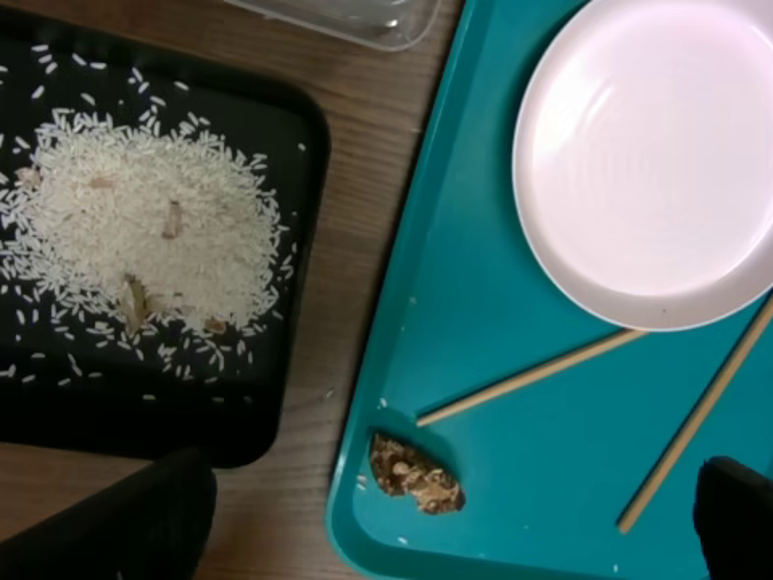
Prompt: What does the arm have to do, in the gripper's frame, to bring its fingertips to the round white plate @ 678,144, in mm? Answer in a sentence.
Response: For the jaws to reach the round white plate, they need to travel 123 millimetres right, 18 millimetres up and 225 millimetres forward.

Prompt: Please estimate how far the black tray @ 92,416 lies ahead of the gripper tips along its pointing axis. Give it in mm. Answer in a sentence.
Response: The fingertips would draw even with the black tray after a forward move of 147 millimetres.

Prompt: Lateral offset direction of the black tray relative to the TCP: left or right? Answer in a sentence.
Response: The lateral correction needed for the black tray is to the left.

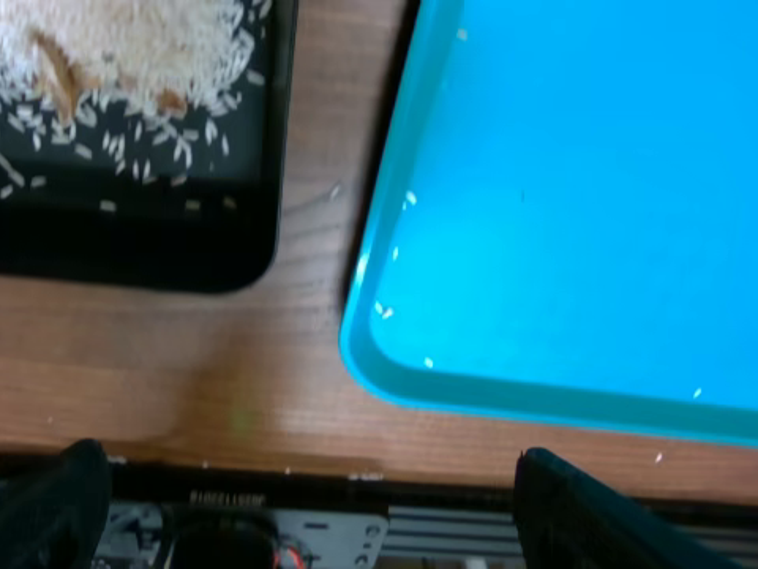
Prompt: Please estimate how far the black tray @ 40,234 lies ahead of the gripper tips along its pointing axis. Give it in mm. Answer in a sentence.
Response: The fingertips would draw even with the black tray @ 40,234 after a forward move of 131 millimetres.

Prompt: Lateral offset direction of the teal tray @ 585,286 relative to the TCP: left or right? Answer in a sentence.
Response: The lateral correction needed for the teal tray @ 585,286 is to the right.

